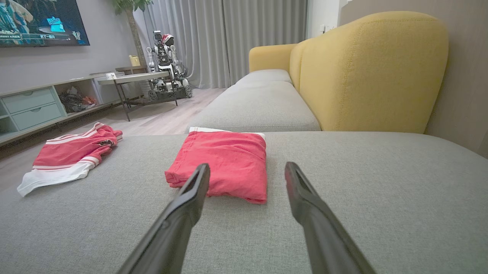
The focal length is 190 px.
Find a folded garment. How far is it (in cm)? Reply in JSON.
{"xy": [248, 166], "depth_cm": 28.2}
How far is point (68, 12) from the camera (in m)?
2.020
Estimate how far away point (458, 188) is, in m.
0.281
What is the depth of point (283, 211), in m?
0.267
